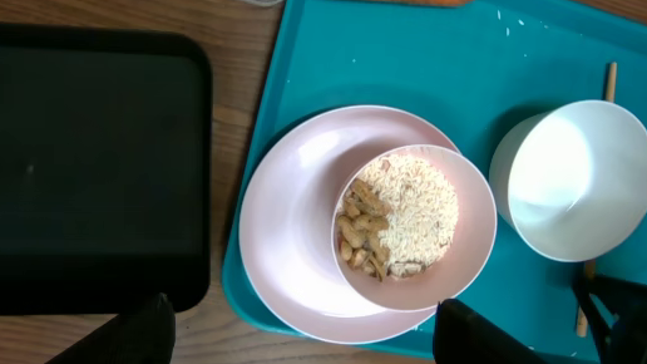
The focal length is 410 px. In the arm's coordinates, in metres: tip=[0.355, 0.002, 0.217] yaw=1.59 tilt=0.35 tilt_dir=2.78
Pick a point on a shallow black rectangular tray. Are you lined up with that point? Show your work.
Shallow black rectangular tray: pixel (42, 170)
Spot straight below the gripper: (265, 180)
Gap right in the picture ≈ -0.159 m
Gap up in the picture ≈ 0.006 m
Picture right, in the arm's axes = (cos(yaw), sin(yaw)) = (cos(1.59), sin(1.59)) = (-0.019, 1.000)
Picture up, in the arm's axes = (-sin(yaw), cos(yaw)) = (-1.000, -0.019)
Move = gap right × picture right + gap up × picture up = -0.159 × (-0.019, 1.000) + 0.006 × (-1.000, -0.019) = (-0.003, -0.159) m
New position = tip + move = (0.355, 0.002) + (-0.003, -0.159) = (0.352, -0.157) m
Distance to move = √((-0.003)² + (-0.159)²) = 0.159 m
Lined up (within 0.02 m)? 0.159 ≥ 0.02, so no
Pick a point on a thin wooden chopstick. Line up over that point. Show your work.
Thin wooden chopstick: pixel (612, 79)
Spot straight below the gripper: (265, 180)
Gap right in the picture ≈ 0.286 m
Gap up in the picture ≈ 0.081 m
Picture right, in the arm's axes = (cos(yaw), sin(yaw)) = (cos(1.59), sin(1.59)) = (-0.019, 1.000)
Picture up, in the arm's axes = (-sin(yaw), cos(yaw)) = (-1.000, -0.019)
Move = gap right × picture right + gap up × picture up = 0.286 × (-0.019, 1.000) + 0.081 × (-1.000, -0.019) = (-0.086, 0.284) m
New position = tip + move = (0.355, 0.002) + (-0.086, 0.284) = (0.269, 0.286) m
Distance to move = √((-0.086)² + 0.284²) = 0.297 m
Lined up to begin with (within 0.02 m)? 0.297 ≥ 0.02, so no
